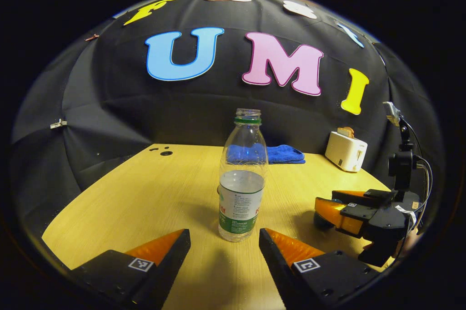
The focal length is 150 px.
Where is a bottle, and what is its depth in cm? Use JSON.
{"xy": [245, 155], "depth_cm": 16.1}
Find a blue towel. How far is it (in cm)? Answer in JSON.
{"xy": [283, 154], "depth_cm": 56.0}
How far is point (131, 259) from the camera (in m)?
0.064
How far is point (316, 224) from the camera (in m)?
0.245
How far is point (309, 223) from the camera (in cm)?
25.8
